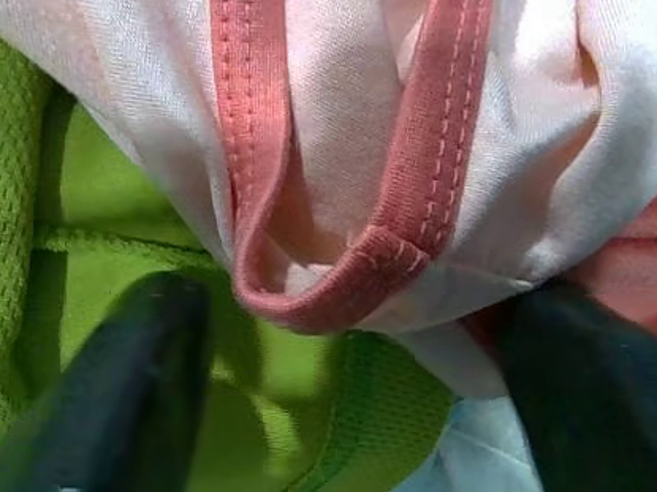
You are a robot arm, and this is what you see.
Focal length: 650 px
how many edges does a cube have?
a cube has 12 edges.
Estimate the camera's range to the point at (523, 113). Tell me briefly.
Roughly 78mm.
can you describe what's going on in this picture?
it's a close-up of some fabric items piled together in bright light. a pale pink cloth with a darker pink stitched trim is in front, with bright green fabric beside it and a bit of light blue at the bottom. two dark, blurry gripper fingers reach in from the lower left and right.
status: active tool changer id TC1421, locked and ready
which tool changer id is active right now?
the active tool changer id is TC1421.
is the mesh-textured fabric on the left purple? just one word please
green
